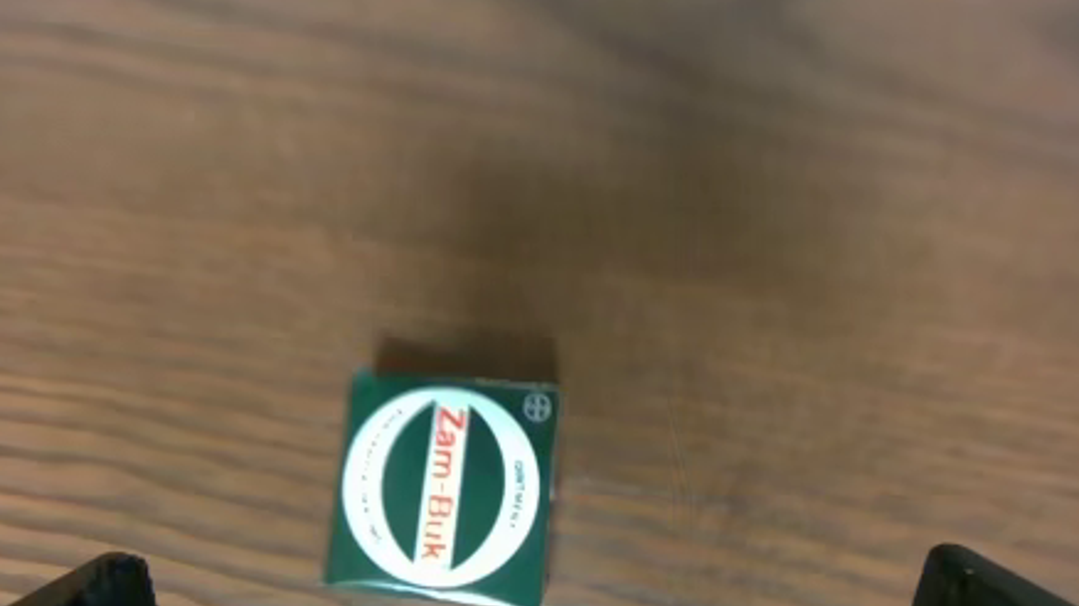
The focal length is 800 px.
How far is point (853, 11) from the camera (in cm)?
28.3
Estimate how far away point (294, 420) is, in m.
0.261
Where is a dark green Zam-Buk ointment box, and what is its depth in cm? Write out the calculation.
Location: (447, 471)
Edge pixels: (433, 597), (452, 381)
Apparent size = √((452 - 433)² + (597 - 381)²) = 217 px
Real size ≈ 6.0 cm
Depth = focal length × real size / apparent size = 800 × 6.0 / 217 = 22.1 cm
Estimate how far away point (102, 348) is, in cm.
27.1
